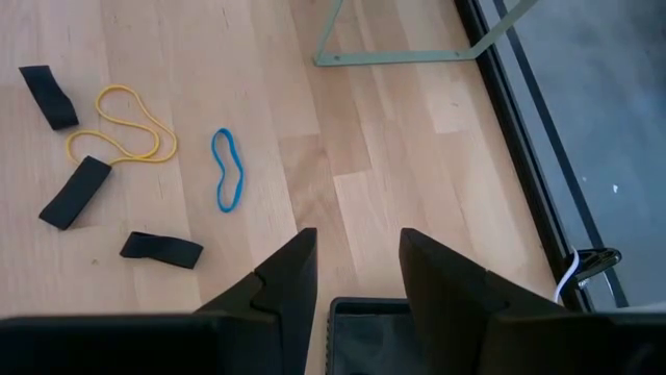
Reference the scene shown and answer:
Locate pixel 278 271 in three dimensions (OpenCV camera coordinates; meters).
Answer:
(-0.012, 0.019, 0.074)

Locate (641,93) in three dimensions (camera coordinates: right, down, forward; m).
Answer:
(1.831, -0.548, 1.979)

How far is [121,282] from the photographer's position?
26.8 centimetres

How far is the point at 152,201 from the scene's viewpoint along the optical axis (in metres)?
0.29

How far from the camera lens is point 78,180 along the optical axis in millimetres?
266

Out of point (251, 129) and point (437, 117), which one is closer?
point (251, 129)

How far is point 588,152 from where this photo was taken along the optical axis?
5.588 feet

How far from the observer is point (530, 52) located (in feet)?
5.83

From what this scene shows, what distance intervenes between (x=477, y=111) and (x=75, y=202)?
0.43 metres

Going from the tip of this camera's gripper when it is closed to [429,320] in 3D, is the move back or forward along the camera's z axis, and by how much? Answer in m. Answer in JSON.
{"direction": "back", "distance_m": 0.025}

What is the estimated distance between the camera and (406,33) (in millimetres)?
426

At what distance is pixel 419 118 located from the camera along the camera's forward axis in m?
0.40

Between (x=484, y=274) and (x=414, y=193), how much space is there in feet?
0.99

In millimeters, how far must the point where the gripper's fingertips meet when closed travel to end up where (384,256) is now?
241

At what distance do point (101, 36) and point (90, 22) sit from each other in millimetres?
18

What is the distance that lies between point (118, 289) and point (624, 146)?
2.35 m

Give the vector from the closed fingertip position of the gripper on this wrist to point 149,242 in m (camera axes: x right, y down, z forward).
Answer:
(-0.156, 0.026, 0.158)

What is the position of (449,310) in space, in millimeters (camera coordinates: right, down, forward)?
(26, 27, 73)

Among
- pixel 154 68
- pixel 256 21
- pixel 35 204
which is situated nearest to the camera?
pixel 35 204

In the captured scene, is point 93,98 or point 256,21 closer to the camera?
point 93,98

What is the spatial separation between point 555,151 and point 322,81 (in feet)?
5.38

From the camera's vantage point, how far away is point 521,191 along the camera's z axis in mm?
416

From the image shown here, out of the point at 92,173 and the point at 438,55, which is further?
the point at 438,55

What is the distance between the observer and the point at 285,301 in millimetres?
62

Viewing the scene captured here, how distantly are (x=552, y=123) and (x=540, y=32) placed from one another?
1.921 feet

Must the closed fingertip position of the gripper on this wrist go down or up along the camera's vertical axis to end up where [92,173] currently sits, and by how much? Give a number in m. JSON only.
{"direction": "up", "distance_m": 0.029}

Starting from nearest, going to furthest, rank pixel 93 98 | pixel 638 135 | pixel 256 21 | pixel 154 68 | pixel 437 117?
pixel 93 98
pixel 154 68
pixel 256 21
pixel 437 117
pixel 638 135
